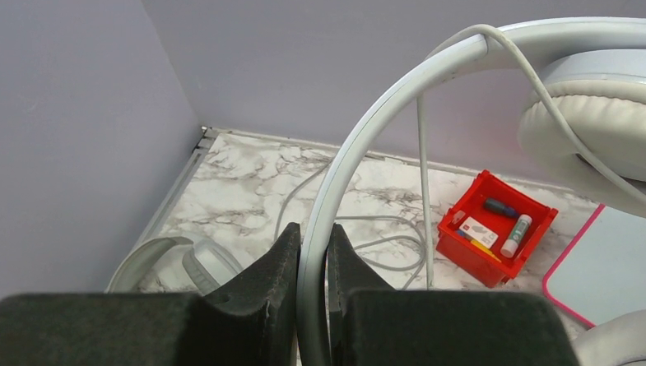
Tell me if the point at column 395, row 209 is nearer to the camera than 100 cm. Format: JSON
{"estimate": true}
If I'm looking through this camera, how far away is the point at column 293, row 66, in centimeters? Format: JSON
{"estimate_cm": 60}
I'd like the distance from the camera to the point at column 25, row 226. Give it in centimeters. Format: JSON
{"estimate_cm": 46}
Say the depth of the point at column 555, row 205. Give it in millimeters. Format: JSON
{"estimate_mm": 604}
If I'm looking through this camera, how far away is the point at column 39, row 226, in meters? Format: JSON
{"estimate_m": 0.47}
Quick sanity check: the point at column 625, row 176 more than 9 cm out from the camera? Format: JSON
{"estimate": true}
